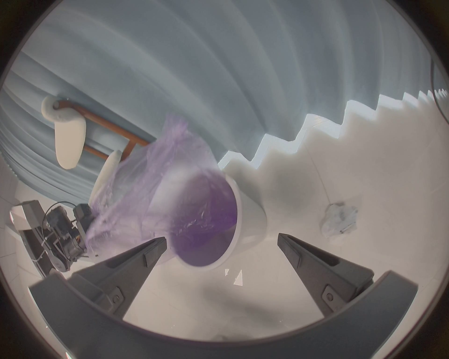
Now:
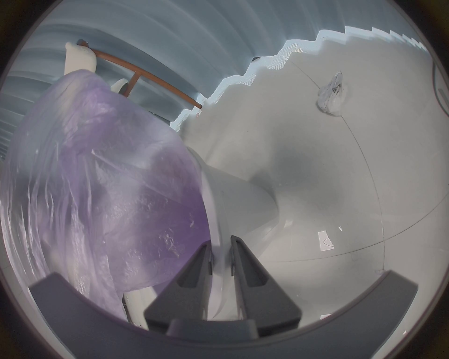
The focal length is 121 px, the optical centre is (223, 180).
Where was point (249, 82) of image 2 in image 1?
[256, 165]
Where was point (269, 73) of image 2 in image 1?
[279, 161]
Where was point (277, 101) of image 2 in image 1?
[281, 208]
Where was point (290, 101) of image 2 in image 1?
[294, 214]
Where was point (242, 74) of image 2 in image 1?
[249, 156]
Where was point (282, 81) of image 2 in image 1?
[292, 180]
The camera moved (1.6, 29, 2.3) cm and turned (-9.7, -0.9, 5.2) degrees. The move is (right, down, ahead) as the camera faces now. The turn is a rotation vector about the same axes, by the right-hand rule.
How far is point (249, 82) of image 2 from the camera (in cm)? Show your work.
In image 1: (256, 165)
Lens distortion: too large to triangulate
Depth by eye ≈ 45.4 cm
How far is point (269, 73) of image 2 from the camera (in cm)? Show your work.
In image 1: (279, 161)
Lens distortion: too large to triangulate
Depth by eye ≈ 39.5 cm
